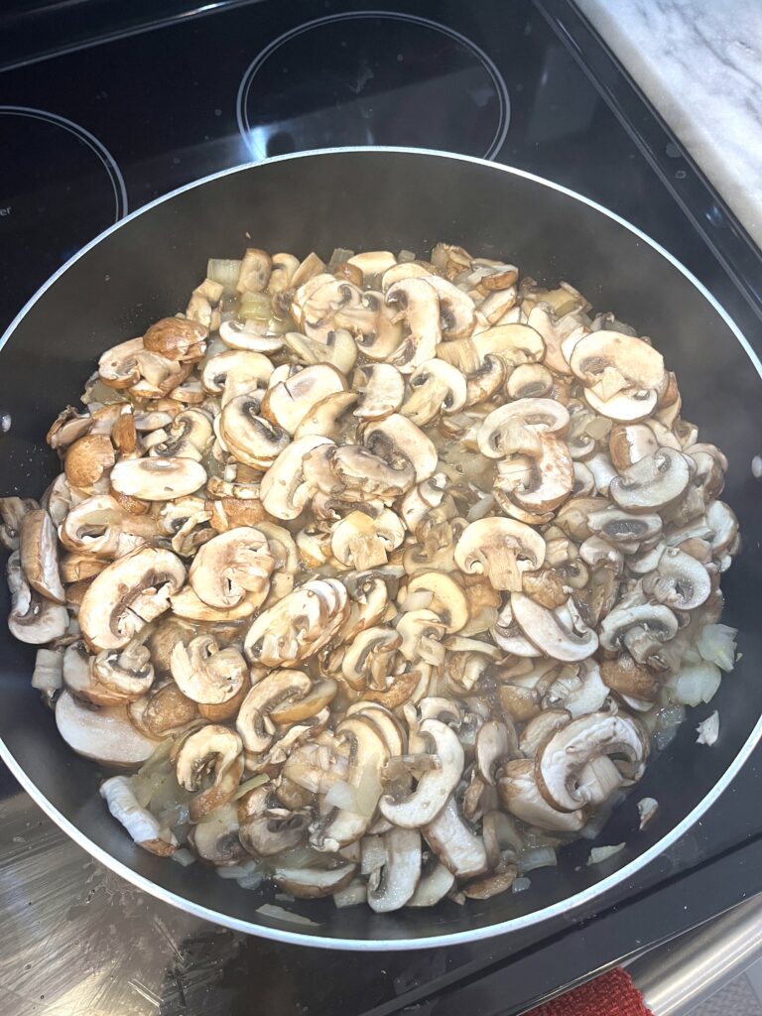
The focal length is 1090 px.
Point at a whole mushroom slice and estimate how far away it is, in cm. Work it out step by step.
Position in the image: (582, 754)
Opposite edges: (540, 789), (640, 725)
Apparent size = √((640 - 540)² + (789 - 725)²) = 119 px
Actual size ≈ 4.7 cm
Depth = focal length · actual size / apparent size = 1090 · 4.7 / 119 = 43.1 cm
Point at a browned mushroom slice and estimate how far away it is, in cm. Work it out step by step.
Position in the image: (129, 596)
Opposite edges: (85, 637), (173, 554)
Apparent size = √((173 - 85)² + (637 - 554)²) = 121 px
Actual size ≈ 5.2 cm
Depth = focal length · actual size / apparent size = 1090 · 5.2 / 121 = 46.8 cm
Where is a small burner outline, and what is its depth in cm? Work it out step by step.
Position in the image: (390, 16)
Opposite edges: (250, 63), (502, 75)
Apparent size = √((502 - 250)² + (75 - 63)²) = 252 px
Actual size ≈ 13.5 cm
Depth = focal length · actual size / apparent size = 1090 · 13.5 / 252 = 58.4 cm
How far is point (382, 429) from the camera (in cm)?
50.1
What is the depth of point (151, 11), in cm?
59.4
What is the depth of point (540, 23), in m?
0.583
